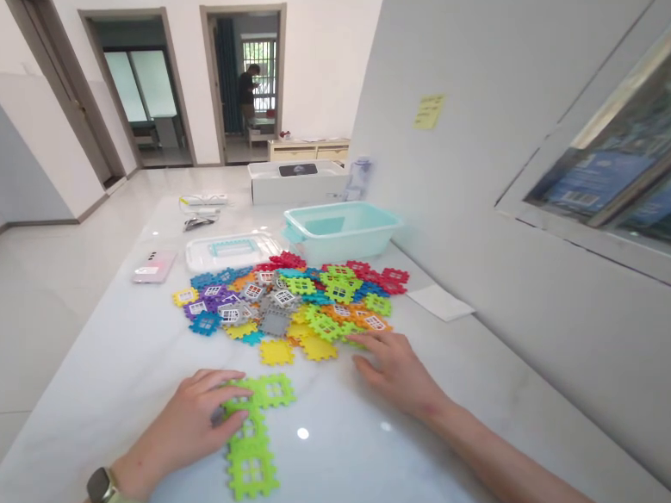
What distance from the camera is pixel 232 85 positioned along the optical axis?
5037 millimetres

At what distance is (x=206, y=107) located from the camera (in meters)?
3.10

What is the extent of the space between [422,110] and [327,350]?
65.5 cm

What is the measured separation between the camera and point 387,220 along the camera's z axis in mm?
739

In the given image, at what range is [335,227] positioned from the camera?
783mm

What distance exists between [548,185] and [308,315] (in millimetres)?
428

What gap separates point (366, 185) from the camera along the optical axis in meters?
0.90

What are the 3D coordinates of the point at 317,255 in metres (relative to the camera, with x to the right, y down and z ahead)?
(-0.044, 0.014, 0.624)

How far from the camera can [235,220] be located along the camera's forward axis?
0.82m

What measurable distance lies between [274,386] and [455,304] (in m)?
0.40

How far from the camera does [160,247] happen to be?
62.5 centimetres

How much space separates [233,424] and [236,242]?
52.4 cm

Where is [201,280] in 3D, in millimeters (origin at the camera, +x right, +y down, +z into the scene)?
(-284, 84, 522)

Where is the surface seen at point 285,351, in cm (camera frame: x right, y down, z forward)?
(-7.7, 21.0, 41.3)

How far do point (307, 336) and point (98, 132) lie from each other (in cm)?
392.9

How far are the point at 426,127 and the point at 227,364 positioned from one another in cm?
71.8

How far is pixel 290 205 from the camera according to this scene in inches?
37.85

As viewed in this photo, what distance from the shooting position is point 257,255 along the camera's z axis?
2.094ft
